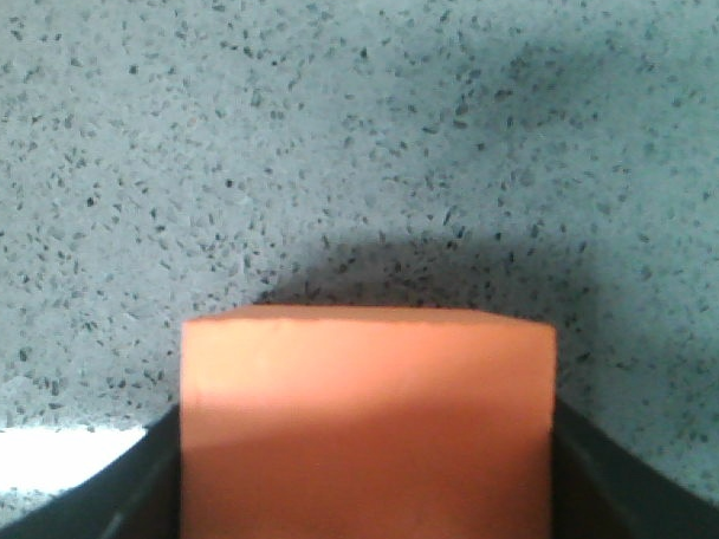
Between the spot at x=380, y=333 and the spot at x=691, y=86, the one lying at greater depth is the spot at x=691, y=86.
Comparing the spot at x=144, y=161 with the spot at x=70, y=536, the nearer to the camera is the spot at x=70, y=536.
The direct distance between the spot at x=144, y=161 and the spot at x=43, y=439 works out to 3.0 inches.
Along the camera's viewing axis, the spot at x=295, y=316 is 3.8 inches out.
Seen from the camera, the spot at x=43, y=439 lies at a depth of 5.9 inches.
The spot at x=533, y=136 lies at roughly 6.4 inches from the camera.
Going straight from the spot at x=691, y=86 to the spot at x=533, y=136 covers 1.8 inches.
